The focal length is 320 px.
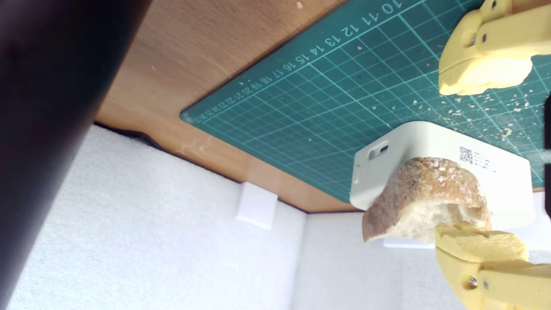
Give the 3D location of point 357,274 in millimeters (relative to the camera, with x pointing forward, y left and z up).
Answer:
(522, -149, -184)

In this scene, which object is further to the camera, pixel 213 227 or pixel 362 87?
pixel 213 227

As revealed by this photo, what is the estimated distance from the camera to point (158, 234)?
0.48 meters

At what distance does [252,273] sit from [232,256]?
5.0 cm

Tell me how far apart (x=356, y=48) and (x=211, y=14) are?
0.11 meters

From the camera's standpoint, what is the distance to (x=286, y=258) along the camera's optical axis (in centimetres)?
60.9

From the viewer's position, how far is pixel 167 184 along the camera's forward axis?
49.9 cm

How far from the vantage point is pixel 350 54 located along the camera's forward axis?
0.761 ft

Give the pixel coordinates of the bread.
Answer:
(424, 199)

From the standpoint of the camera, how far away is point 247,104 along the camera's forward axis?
13.05 inches

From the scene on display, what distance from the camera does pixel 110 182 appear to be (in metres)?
0.45

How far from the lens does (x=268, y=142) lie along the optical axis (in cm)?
40.1

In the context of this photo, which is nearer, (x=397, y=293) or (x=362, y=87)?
(x=362, y=87)

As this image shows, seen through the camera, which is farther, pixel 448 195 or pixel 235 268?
pixel 235 268

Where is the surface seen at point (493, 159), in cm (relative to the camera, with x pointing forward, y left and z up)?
(28.9, -20.5, 0.2)

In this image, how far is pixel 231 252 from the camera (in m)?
0.54

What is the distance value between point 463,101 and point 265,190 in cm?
39.4

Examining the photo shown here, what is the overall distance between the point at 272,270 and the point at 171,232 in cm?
20.6
